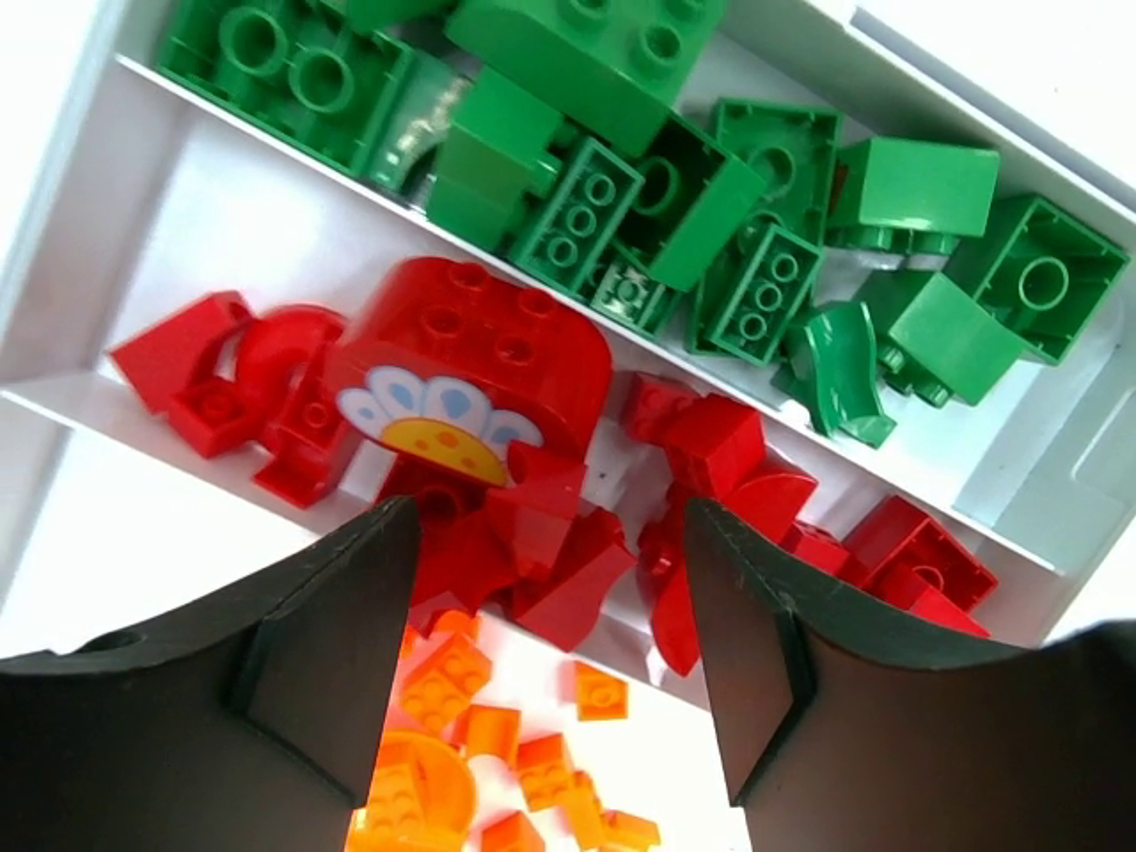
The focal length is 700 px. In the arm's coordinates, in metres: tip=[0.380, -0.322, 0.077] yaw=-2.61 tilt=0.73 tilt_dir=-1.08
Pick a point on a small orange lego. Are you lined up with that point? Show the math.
Small orange lego: at (600, 693)
Spot straight below the gripper: (545, 508)
Error right in the image ≈ 0.016 m
Error up in the image ≈ -0.072 m
Image right, in the arm's axes = (cos(yaw), sin(yaw)) = (cos(-2.61), sin(-2.61)) = (-0.862, -0.507)
Image up, in the arm's axes = (-sin(yaw), cos(yaw)) = (0.507, -0.862)
Move = error right * image right + error up * image up = 0.016 * (-0.862, -0.507) + (-0.072) * (0.507, -0.862) = (-0.050, 0.054) m
Goal = tip + move = (0.380, -0.322) + (-0.050, 0.054) = (0.330, -0.268) m
Distance to move = sqrt((-0.050)^2 + 0.054^2) = 0.074 m
Lined up (within 0.02 m)? 0.074 >= 0.02, so no
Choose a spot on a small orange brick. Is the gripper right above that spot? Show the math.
Small orange brick: at (487, 728)
Spot straight below the gripper: (545, 508)
Error right in the image ≈ -0.020 m
Error up in the image ≈ -0.085 m
Image right, in the arm's axes = (cos(yaw), sin(yaw)) = (cos(-2.61), sin(-2.61)) = (-0.862, -0.507)
Image up, in the arm's axes = (-sin(yaw), cos(yaw)) = (0.507, -0.862)
Move = error right * image right + error up * image up = -0.020 * (-0.862, -0.507) + (-0.085) * (0.507, -0.862) = (-0.026, 0.083) m
Goal = tip + move = (0.380, -0.322) + (-0.026, 0.083) = (0.354, -0.239) m
Distance to move = sqrt((-0.026)^2 + 0.083^2) = 0.087 m
Lined up (within 0.02 m)? 0.087 >= 0.02, so no
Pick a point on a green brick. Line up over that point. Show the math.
Green brick: at (1042, 270)
Spot straight below the gripper: (545, 508)
Error right in the image ≈ 0.130 m
Error up in the image ≈ 0.053 m
Image right, in the arm's axes = (cos(yaw), sin(yaw)) = (cos(-2.61), sin(-2.61)) = (-0.862, -0.507)
Image up, in the arm's axes = (-sin(yaw), cos(yaw)) = (0.507, -0.862)
Move = error right * image right + error up * image up = 0.130 * (-0.862, -0.507) + 0.053 * (0.507, -0.862) = (-0.085, -0.112) m
Goal = tip + move = (0.380, -0.322) + (-0.085, -0.112) = (0.295, -0.434) m
Distance to move = sqrt((-0.085)^2 + (-0.112)^2) = 0.141 m
Lined up to begin with (within 0.02 m)? 0.141 >= 0.02, so no
